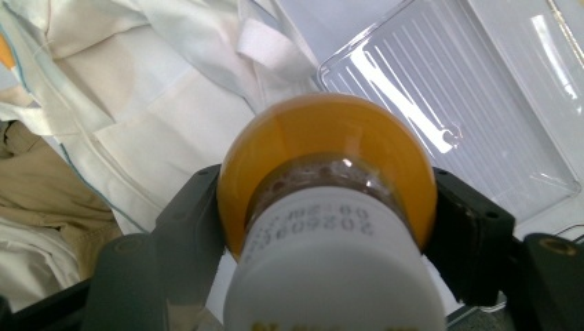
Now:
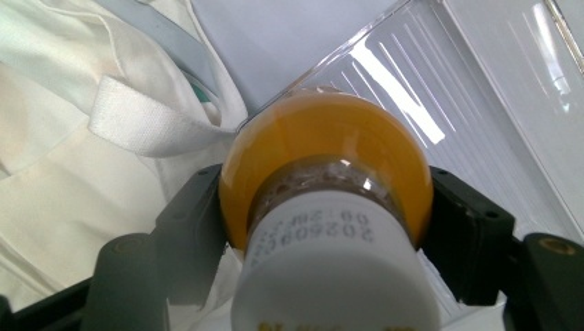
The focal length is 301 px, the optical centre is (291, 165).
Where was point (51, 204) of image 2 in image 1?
[148, 146]
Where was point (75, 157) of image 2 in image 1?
[168, 109]
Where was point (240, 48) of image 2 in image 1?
[305, 23]
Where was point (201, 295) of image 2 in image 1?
on the gripper
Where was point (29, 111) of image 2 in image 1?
[136, 72]
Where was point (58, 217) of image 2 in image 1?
[153, 156]
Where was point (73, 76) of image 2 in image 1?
[201, 31]
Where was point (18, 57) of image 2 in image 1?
[164, 18]
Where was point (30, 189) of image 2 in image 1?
[133, 133]
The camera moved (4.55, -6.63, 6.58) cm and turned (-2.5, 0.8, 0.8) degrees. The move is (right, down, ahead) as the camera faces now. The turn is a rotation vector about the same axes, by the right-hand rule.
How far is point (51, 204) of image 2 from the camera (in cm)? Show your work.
Same point in image 1: (148, 146)
Lens distortion: small
Corrected for the turn = (148, 146) rotated by (2.5, -0.8, -0.8) degrees = (142, 135)
Parallax in x = 142 - 51 = 91 px
Pixels from centre = 142 - 291 = -149 px
Depth = (focal length × move right - pixels from centre × move ahead) / parallax = (301 × 4.55 - (-149) × 6.58) / 91 = (1369.55 - (-980.42)) / 91 = 2349.97 / 91 = 25.8 cm
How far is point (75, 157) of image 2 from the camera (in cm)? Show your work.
Same point in image 1: (168, 109)
Lens distortion: small
Corrected for the turn = (168, 109) rotated by (2.5, -0.8, -0.8) degrees = (161, 97)
Parallax in x = 161 - 75 = 86 px
Pixels from centre = 161 - 291 = -130 px
Depth = (focal length × move right - pixels from centre × move ahead) / parallax = (301 × 4.55 - (-130) × 6.58) / 86 = (1369.55 - (-855.4)) / 86 = 2224.95 / 86 = 25.9 cm
